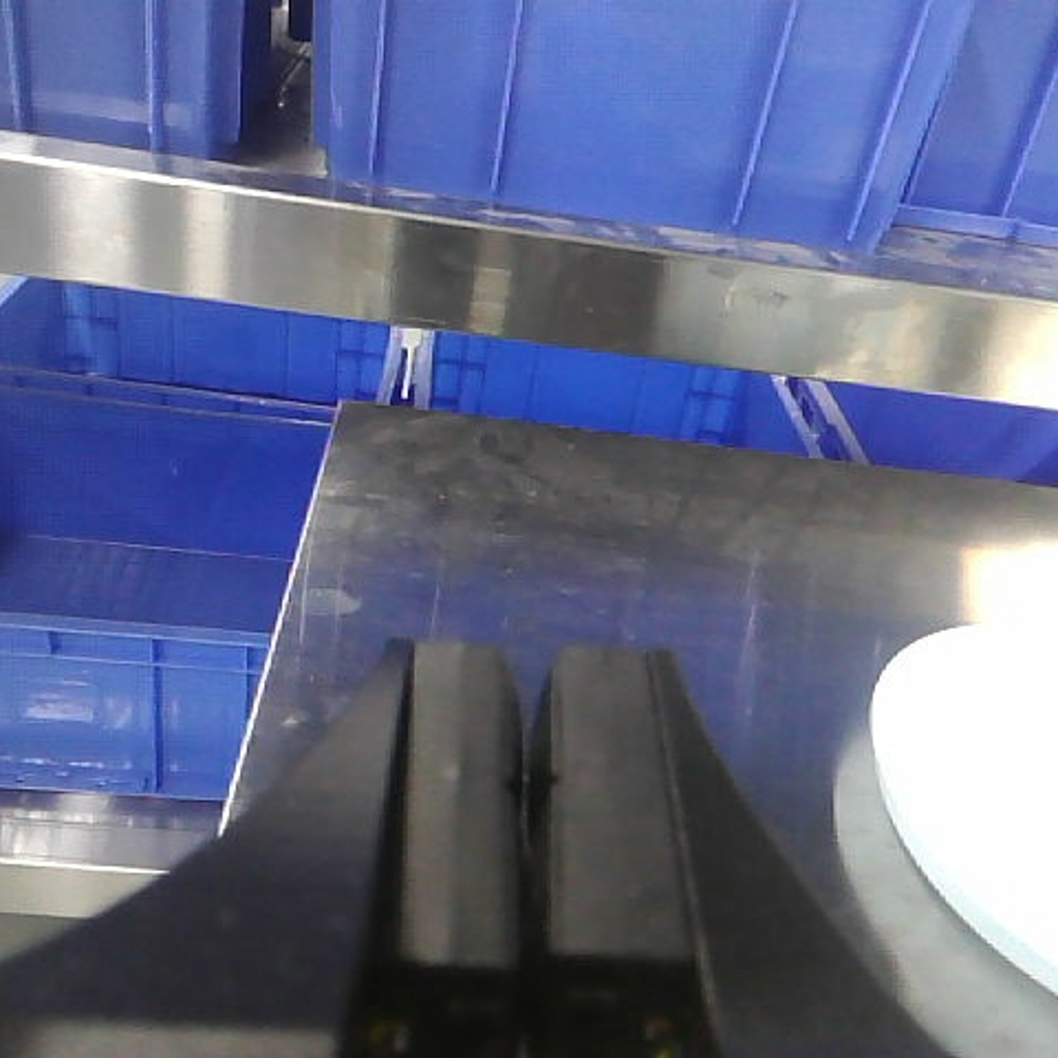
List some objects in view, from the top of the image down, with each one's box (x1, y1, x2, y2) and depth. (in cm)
- blue plastic crate: [315, 0, 972, 247]; 57.1 cm
- blue plastic crate: [430, 333, 811, 454]; 115.3 cm

